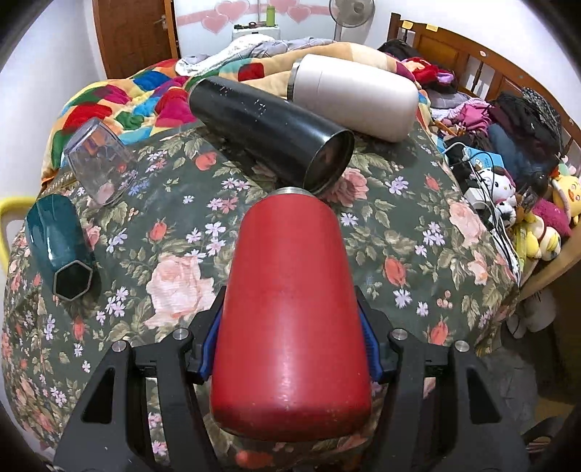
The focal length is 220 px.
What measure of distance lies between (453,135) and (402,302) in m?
0.851

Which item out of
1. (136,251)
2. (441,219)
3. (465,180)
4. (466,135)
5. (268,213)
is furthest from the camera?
(466,135)

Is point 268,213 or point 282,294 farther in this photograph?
point 268,213

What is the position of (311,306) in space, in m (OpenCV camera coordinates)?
(0.007, 0.024, 0.072)

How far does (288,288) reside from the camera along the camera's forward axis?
7.5 centimetres

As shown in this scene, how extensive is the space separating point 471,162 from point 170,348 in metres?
0.632

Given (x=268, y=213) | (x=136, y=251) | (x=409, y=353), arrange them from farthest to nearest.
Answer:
1. (x=136, y=251)
2. (x=268, y=213)
3. (x=409, y=353)

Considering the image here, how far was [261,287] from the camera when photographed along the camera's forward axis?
0.077 meters

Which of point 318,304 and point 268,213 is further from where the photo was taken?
point 268,213

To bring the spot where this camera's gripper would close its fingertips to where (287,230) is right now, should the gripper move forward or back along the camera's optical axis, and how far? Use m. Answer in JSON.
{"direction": "back", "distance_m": 0.040}

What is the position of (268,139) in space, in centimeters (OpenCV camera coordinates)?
(-1.7, -7.0, 15.4)

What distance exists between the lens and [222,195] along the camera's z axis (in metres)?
0.182

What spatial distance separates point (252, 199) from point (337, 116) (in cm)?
13.1

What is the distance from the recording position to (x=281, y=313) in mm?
69

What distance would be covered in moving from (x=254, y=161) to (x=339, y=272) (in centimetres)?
15.6

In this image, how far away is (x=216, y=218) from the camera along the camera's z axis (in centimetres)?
17.1

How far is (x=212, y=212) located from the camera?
0.174 metres

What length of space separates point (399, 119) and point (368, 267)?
0.502ft

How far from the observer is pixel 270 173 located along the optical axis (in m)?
0.199

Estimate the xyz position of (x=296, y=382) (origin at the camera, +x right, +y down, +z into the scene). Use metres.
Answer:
(0.001, 0.042, 0.053)

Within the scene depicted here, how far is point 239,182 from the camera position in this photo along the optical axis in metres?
0.188

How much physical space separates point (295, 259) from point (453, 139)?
80.2 centimetres

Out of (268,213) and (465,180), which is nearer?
(268,213)

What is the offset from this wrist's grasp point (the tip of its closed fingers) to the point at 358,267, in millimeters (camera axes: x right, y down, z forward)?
(48, -11, 22)

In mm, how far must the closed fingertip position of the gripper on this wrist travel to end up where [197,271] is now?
69

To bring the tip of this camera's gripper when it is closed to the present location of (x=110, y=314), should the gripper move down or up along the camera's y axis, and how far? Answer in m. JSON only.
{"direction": "down", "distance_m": 0.029}

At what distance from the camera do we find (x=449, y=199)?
7.57 inches
